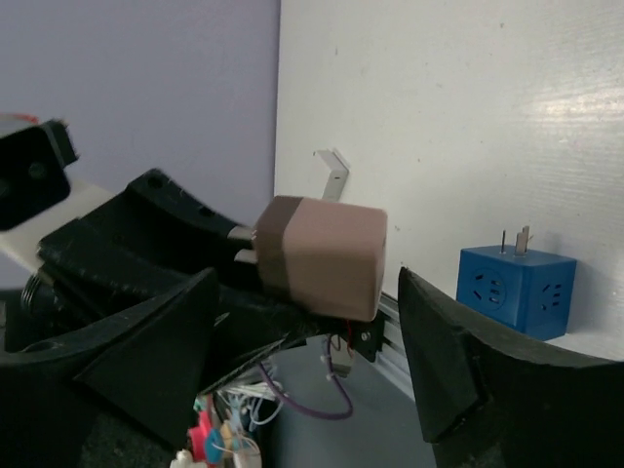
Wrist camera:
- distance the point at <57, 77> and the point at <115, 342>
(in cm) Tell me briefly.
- Between the point at <57, 77> and the point at <115, 342>, the distance is 67.6 centimeters.
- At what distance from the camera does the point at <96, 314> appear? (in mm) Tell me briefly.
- The distance from the camera to the point at <96, 314> is 176 millimeters.
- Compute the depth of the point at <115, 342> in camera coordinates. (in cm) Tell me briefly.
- The point at <115, 342> has a depth from the camera of 8.1 centimeters.
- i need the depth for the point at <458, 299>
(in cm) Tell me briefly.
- The camera sees the point at <458, 299> at a depth of 29.8 centimeters.
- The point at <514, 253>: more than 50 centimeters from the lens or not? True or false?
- false
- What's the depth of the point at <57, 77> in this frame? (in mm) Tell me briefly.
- The distance from the camera to the point at <57, 77> is 586 millimeters.
